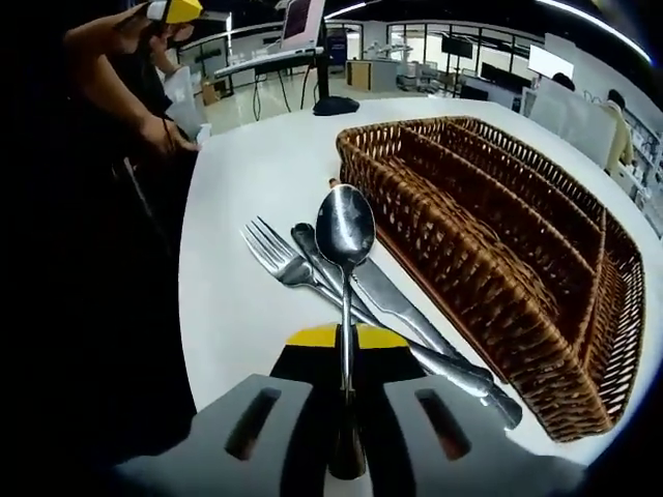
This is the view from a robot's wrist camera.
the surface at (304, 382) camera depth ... 61 mm
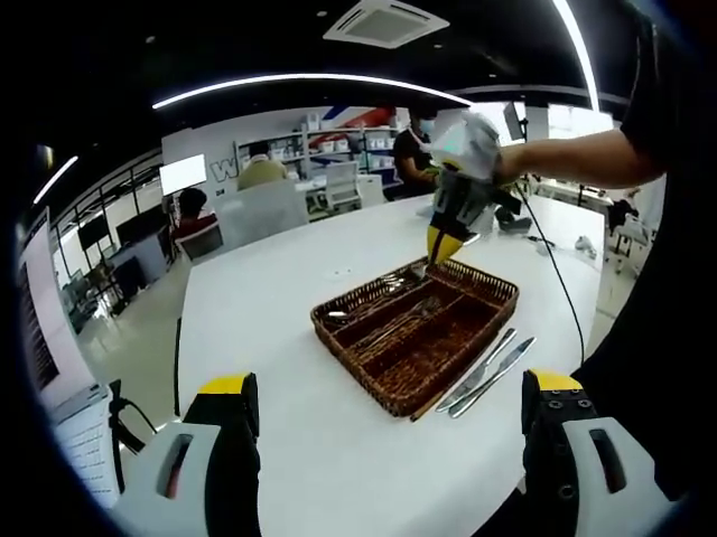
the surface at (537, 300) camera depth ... 464 mm
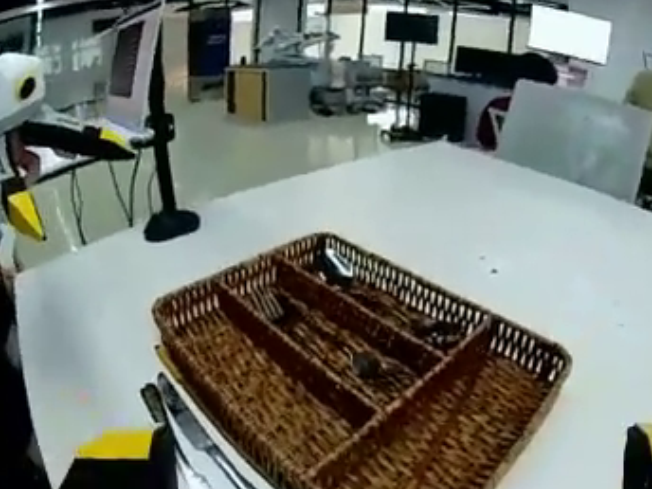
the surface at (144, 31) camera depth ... 642 mm
